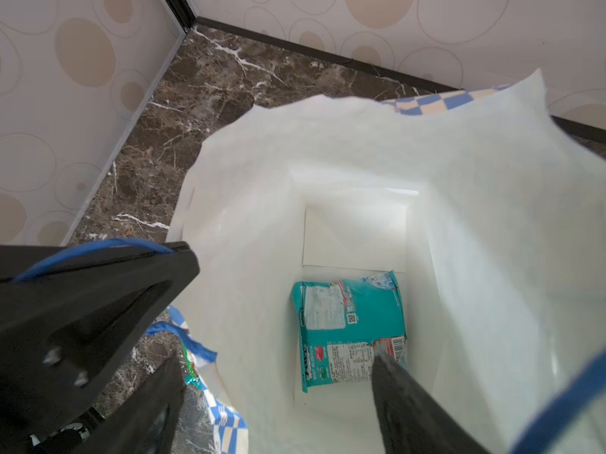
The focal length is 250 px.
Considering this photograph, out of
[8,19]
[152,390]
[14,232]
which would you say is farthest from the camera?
[14,232]

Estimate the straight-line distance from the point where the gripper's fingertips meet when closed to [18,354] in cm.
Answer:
8.4

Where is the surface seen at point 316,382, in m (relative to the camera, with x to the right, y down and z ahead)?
(0.016, 0.194, 0.344)

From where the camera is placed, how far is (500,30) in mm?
364

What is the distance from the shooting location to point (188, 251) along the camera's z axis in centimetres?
12.5

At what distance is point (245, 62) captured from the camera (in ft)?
1.646

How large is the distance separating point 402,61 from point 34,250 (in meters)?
0.537

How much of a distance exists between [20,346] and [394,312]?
35.8cm

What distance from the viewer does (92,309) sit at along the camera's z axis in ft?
0.290

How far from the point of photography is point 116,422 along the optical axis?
0.059 m

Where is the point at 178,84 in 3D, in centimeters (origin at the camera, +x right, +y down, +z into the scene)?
(-26.7, -28.3, 51.4)

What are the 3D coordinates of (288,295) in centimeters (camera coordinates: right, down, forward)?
(-2.2, 8.9, 35.5)

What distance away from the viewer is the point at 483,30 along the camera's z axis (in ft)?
1.216

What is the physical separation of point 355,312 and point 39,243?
64.0 cm

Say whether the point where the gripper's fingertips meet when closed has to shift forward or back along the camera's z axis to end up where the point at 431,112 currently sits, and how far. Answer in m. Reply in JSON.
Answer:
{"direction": "forward", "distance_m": 0.046}

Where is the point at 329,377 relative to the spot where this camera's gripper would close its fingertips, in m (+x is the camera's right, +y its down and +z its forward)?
(0.042, 0.135, 0.247)

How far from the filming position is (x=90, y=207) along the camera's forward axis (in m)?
0.482

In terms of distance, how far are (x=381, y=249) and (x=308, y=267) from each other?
0.365 feet

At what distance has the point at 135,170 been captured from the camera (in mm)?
485

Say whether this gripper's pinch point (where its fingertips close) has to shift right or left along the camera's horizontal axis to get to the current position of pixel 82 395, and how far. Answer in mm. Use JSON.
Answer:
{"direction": "left", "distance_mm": 82}

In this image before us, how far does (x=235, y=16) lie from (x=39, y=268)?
2.034ft

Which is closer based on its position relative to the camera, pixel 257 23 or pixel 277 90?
pixel 277 90

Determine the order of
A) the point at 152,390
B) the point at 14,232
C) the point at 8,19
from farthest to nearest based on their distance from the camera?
1. the point at 14,232
2. the point at 8,19
3. the point at 152,390

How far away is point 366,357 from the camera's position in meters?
0.342

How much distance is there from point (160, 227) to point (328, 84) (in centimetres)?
39.5

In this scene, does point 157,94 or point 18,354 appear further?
point 157,94

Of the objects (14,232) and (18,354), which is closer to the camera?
(18,354)
